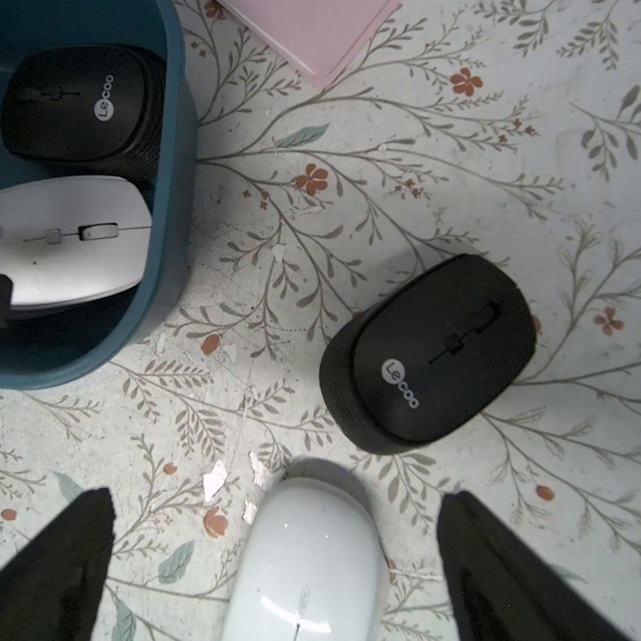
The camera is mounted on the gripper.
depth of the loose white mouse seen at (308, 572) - 17cm
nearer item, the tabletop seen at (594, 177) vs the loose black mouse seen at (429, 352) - the loose black mouse
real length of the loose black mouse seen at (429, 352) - 10cm
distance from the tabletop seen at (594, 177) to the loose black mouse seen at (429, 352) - 12cm
